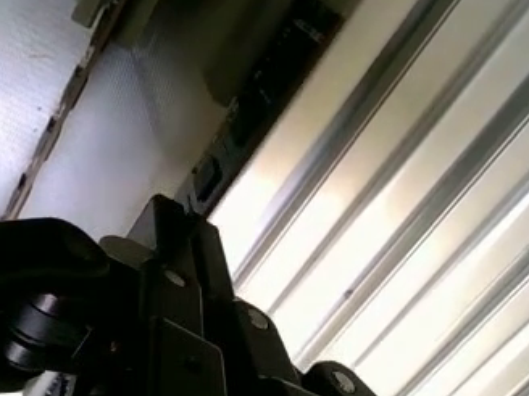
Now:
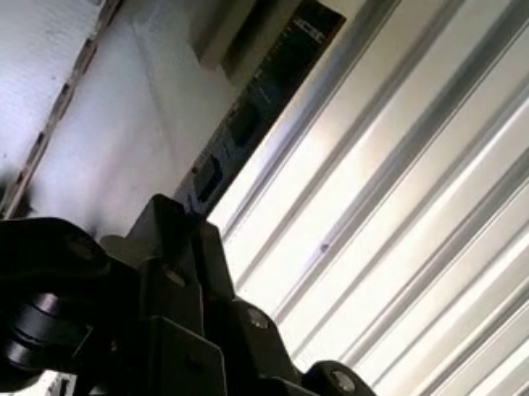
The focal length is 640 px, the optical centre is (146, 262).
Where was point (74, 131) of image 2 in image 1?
[63, 170]
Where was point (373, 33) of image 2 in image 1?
[413, 55]
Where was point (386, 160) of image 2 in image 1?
[423, 199]
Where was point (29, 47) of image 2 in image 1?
[10, 73]
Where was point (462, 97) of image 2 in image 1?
[513, 129]
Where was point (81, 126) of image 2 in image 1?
[70, 164]
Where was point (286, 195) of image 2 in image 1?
[307, 239]
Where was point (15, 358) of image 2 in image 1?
on the gripper
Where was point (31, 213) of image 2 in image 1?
hidden
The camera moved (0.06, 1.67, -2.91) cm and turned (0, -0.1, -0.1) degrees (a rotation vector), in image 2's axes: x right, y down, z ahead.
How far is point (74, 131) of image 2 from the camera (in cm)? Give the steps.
Same point in image 1: (63, 170)
Lens distortion: small
Without the rotation = (63, 170) rotated by (0, 0.1, 0.1) degrees = (64, 170)
Parallax in y = 170 - 131 = 39 px
Pixels from centre = 170 - 262 = -92 px
Depth = (focal length * move down - pixels from centre * move ahead) / parallax = (640 * 1.67 - (-92) * (-2.91)) / 39 = (1068.8 - 267.72) / 39 = 801.08 / 39 = 20.5 cm
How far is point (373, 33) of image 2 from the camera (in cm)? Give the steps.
Same point in image 1: (413, 55)
Lens distortion: small
Without the rotation = (413, 55) rotated by (0, 0.1, 0.1) degrees = (415, 55)
Parallax in x = 415 - 373 = 42 px
Pixels from centre = 415 - 146 = 269 px
Depth = (focal length * move right - pixels from centre * move ahead) / parallax = (640 * 0.06 - 269 * (-2.91)) / 42 = (38.4 - (-782.79)) / 42 = 821.19 / 42 = 19.6 cm
